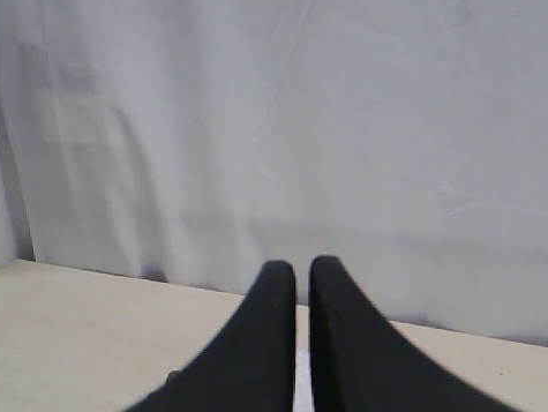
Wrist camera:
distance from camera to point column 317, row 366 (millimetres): 104
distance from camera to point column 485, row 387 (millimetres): 644
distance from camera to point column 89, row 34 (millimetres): 733
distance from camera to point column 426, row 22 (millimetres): 594
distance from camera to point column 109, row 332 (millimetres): 769
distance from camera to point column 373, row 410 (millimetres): 63
